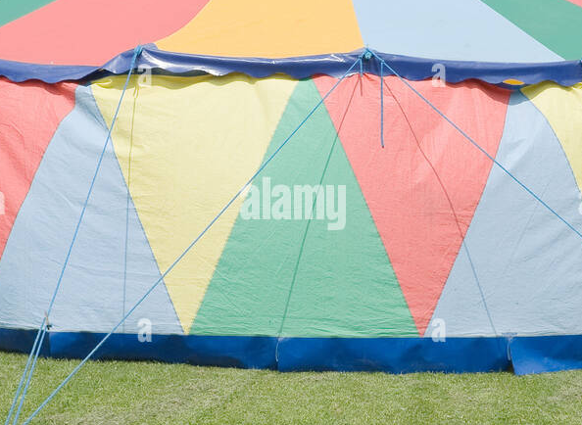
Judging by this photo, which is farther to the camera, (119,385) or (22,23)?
(22,23)

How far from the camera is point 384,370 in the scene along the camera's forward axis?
247 inches

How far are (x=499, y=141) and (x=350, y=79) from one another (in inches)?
34.4

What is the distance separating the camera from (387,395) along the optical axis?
5.87m

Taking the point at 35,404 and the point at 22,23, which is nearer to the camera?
the point at 35,404

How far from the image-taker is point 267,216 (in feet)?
20.5

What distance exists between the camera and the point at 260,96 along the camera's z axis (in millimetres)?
6325

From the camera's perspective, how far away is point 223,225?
20.5 ft

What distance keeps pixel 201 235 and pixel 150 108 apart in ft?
2.46

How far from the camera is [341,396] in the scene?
5.84 metres

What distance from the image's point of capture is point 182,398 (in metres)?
5.75

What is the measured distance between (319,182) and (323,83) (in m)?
0.54

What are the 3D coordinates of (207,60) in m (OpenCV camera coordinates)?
(-0.45, -0.81, 6.25)

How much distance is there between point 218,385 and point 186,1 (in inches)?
95.2

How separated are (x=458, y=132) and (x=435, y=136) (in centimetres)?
13

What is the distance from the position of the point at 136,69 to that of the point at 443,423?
250 centimetres

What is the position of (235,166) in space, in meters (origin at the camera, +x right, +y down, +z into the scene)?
(-0.30, -0.24, 6.29)

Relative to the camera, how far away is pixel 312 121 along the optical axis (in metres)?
6.30

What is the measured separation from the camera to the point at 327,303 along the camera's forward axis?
6.21m

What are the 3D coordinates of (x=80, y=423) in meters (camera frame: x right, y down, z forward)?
(-0.97, 0.97, 5.35)
